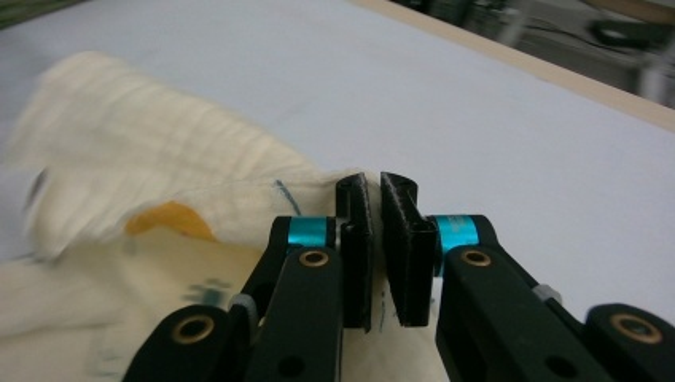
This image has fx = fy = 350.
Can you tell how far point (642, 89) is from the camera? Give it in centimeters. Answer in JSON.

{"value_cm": 137}

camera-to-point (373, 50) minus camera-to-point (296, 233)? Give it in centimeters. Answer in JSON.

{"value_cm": 23}

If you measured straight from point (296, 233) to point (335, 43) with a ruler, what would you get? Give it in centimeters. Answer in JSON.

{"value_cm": 28}

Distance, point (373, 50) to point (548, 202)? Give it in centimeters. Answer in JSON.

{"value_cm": 19}

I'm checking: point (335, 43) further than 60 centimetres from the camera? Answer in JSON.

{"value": false}

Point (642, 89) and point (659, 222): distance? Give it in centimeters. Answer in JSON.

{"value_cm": 160}

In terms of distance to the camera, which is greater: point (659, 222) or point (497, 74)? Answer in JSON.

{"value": "point (497, 74)"}

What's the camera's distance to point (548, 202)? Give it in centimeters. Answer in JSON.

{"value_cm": 21}

